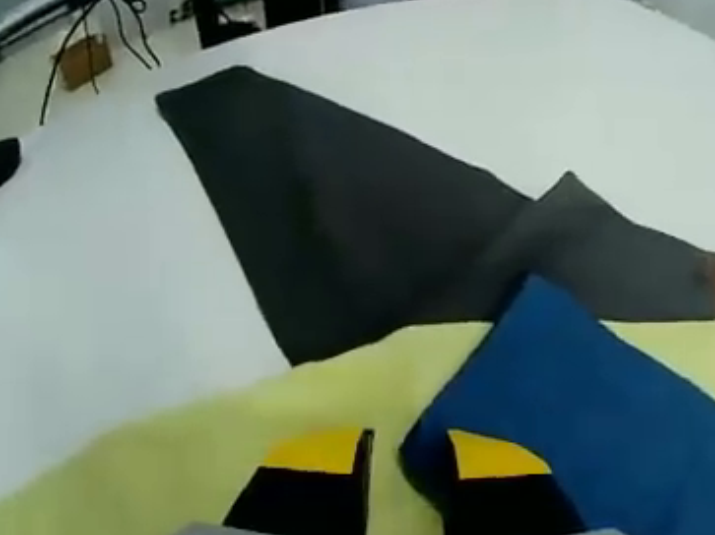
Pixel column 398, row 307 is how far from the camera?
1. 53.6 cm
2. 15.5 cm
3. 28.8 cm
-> 2
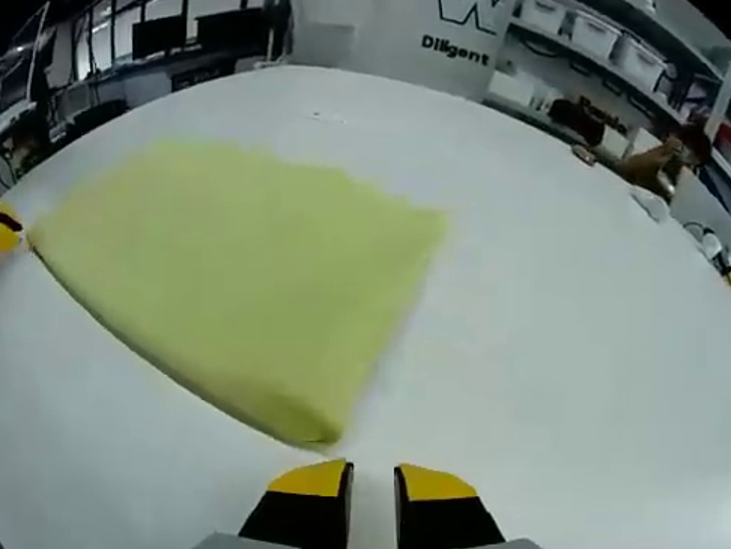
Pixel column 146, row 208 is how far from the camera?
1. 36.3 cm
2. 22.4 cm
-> 2
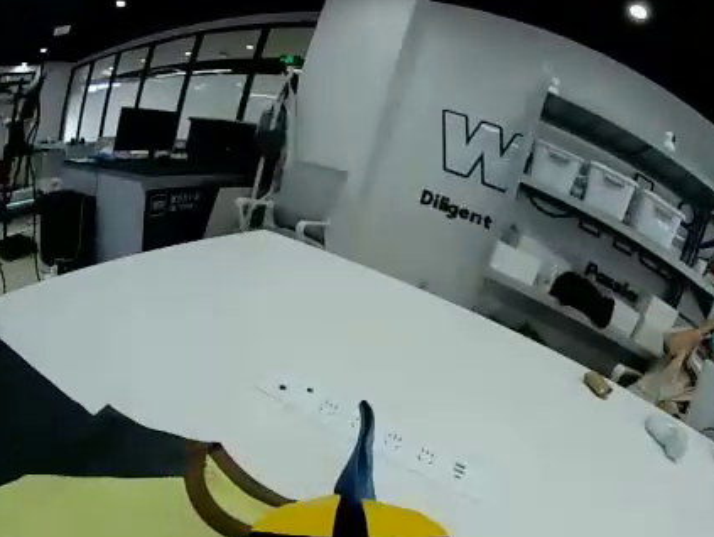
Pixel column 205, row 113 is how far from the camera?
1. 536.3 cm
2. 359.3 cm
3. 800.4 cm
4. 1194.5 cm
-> 2
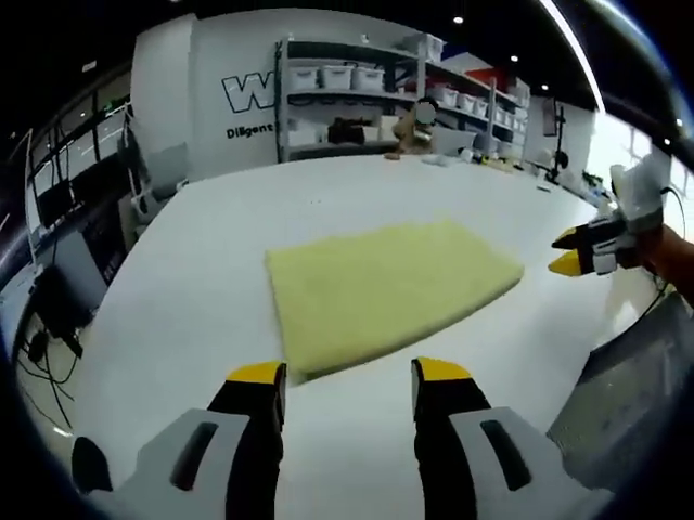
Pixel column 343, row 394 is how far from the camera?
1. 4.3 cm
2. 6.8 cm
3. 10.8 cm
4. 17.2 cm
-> 4
